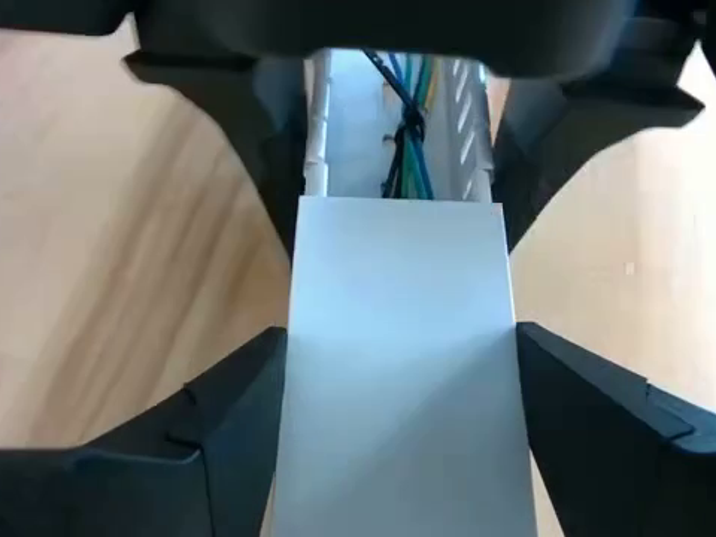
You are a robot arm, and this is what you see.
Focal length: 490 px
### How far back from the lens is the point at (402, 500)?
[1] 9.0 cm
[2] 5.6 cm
[1] 9.0 cm

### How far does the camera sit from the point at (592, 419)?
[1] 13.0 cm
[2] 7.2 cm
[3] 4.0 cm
[2] 7.2 cm

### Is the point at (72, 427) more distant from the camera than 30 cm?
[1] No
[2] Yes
[1] No

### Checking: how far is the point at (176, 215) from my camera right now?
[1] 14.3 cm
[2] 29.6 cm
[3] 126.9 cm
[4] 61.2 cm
[1] 14.3 cm

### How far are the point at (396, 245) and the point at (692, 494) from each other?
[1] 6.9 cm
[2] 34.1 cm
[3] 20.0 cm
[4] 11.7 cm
[1] 6.9 cm

